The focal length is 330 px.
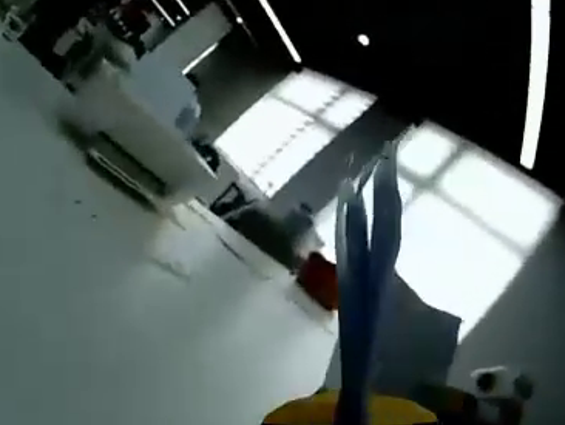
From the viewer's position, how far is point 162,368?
305mm

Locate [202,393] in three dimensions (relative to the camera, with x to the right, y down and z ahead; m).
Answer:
(-0.098, 0.197, 0.318)

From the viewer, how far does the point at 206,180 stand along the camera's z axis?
0.82 metres

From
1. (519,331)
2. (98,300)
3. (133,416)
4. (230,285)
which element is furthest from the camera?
(519,331)

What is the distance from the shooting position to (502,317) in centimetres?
195.0

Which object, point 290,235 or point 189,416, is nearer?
point 189,416

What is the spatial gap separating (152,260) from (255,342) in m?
0.24

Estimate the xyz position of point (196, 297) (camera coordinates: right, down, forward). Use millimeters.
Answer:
(-152, 142, 537)

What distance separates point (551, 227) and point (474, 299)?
3.111 feet

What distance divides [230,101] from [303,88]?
134.1cm

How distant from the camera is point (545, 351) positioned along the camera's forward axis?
164.4cm

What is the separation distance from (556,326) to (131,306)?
8.765 ft

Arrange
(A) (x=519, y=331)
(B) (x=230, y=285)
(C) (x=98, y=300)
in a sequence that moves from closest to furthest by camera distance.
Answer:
(C) (x=98, y=300) < (B) (x=230, y=285) < (A) (x=519, y=331)

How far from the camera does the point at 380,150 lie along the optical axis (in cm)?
316.6

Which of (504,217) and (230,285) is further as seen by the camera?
(504,217)

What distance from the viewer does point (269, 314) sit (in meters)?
0.80

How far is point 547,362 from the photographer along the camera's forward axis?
1.60 meters

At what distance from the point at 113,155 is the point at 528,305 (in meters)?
2.67

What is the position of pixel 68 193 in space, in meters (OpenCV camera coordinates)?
(-0.328, -0.035, 0.416)

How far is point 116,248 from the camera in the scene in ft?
1.42

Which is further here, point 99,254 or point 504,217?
point 504,217

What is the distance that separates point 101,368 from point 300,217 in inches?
93.27

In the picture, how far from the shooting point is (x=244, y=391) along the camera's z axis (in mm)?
389
